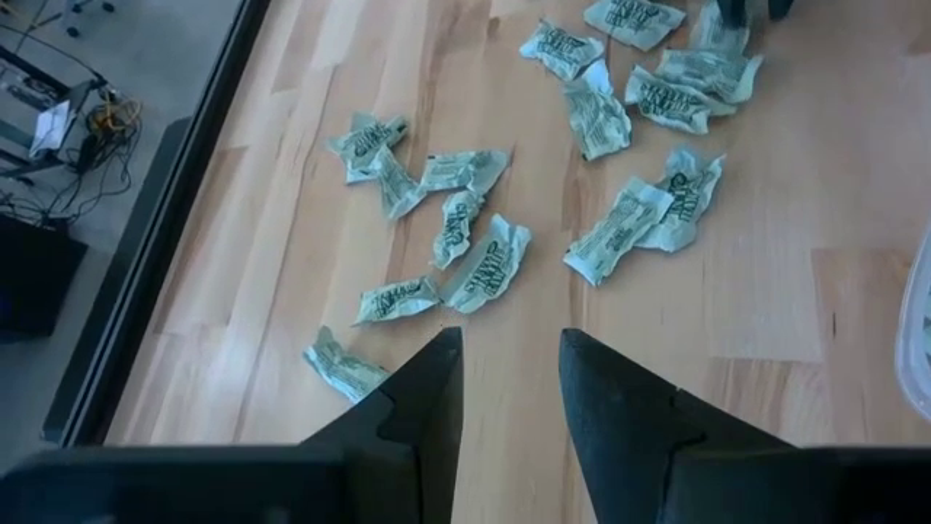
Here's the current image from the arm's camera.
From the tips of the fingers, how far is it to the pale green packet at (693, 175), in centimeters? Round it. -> 16 cm
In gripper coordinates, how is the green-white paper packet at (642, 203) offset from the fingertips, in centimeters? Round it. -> 7 cm to the right, 1 cm up and 13 cm forward
